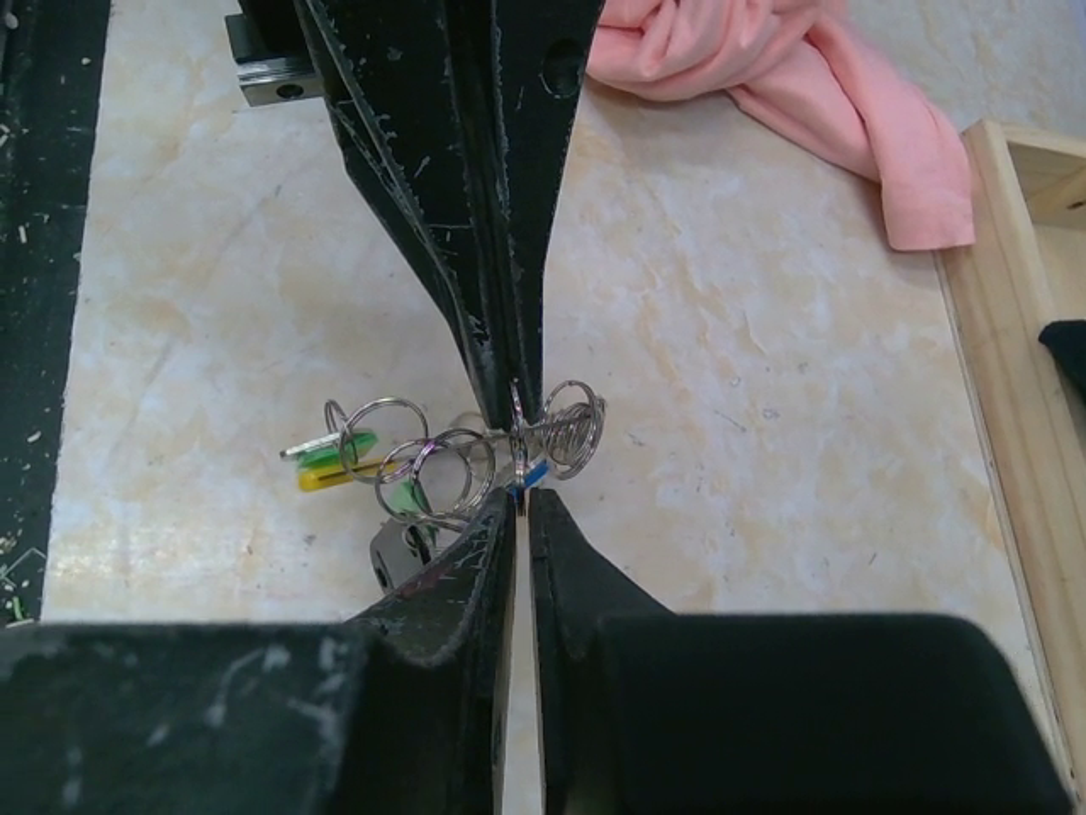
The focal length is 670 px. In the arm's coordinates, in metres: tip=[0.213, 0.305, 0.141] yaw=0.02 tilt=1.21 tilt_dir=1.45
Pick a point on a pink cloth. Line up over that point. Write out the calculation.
Pink cloth: pixel (789, 60)
Spot straight below the gripper: (414, 557)
Offset right in the image ≈ 0.191 m
Offset up in the image ≈ 0.285 m
Image right, in the arm's axes = (cos(yaw), sin(yaw)) = (cos(0.02), sin(0.02)) = (1.000, 0.020)
Image up, in the arm's axes = (-sin(yaw), cos(yaw)) = (-0.020, 1.000)
Move = offset right × image right + offset up × image up = 0.191 × (1.000, 0.020) + 0.285 × (-0.020, 1.000) = (0.185, 0.289) m
Goal = tip + move = (0.213, 0.305) + (0.185, 0.289) = (0.398, 0.594) m
Length of the move = √(0.185² + 0.289²) = 0.343 m
Already lined up (within 0.02 m)? 0.343 ≥ 0.02, so no
